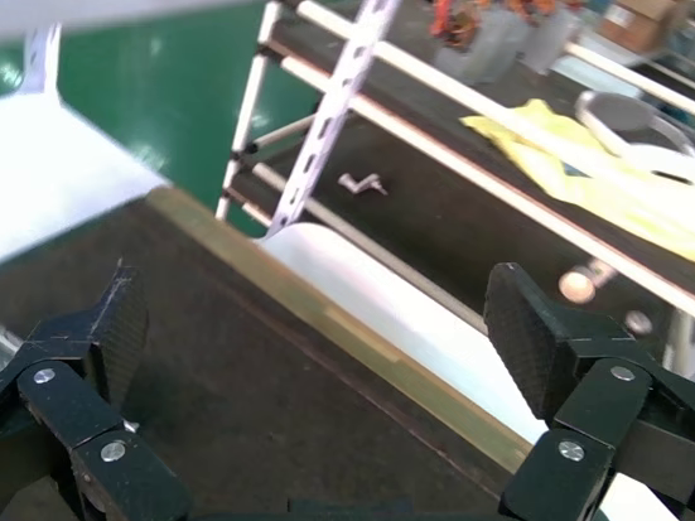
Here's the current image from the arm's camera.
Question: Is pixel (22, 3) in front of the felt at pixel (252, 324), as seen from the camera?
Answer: Yes

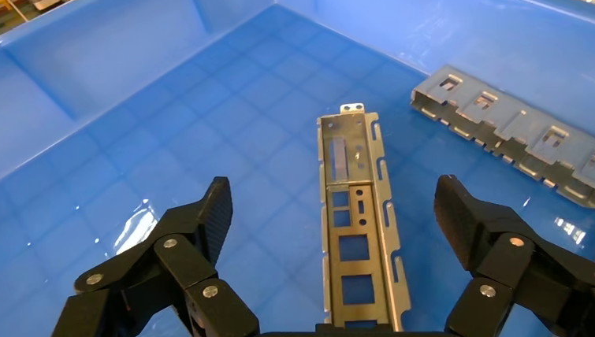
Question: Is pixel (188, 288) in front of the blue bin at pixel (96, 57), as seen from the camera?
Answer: Yes

